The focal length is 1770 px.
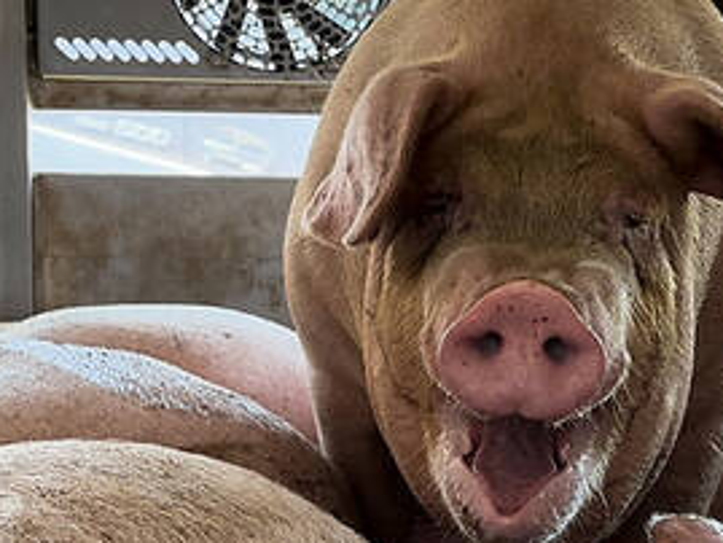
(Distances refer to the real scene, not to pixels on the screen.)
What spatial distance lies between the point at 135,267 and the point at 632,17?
2.68m

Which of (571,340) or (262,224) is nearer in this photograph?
(571,340)

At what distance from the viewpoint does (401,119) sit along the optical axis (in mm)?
2604

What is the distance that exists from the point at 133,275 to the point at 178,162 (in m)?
0.38

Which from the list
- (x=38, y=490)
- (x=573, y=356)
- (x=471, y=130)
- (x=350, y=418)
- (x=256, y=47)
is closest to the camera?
(x=38, y=490)

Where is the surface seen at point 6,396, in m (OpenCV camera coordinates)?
(-0.57, 0.20, 2.90)

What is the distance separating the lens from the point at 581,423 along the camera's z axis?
247 centimetres

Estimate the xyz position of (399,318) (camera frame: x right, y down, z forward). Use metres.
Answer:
(0.06, 0.07, 2.71)

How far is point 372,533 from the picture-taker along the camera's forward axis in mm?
3230

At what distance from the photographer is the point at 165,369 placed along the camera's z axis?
3012mm

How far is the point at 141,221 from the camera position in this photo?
17.9ft

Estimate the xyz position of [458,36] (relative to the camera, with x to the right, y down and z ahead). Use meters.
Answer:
(0.17, -0.41, 3.07)

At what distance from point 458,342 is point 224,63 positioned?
3.18m

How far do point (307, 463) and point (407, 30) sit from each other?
98 cm

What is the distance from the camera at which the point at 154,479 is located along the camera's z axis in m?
1.89

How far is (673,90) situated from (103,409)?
100 centimetres

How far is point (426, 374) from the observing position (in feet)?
8.75

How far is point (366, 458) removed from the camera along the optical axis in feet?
10.7

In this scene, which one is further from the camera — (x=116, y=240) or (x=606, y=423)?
(x=116, y=240)

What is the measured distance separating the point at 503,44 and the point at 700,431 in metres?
0.78

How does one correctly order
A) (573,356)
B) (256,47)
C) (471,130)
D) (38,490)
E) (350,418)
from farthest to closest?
(256,47) → (350,418) → (471,130) → (573,356) → (38,490)

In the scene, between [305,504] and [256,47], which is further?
[256,47]

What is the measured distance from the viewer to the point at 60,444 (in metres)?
2.09
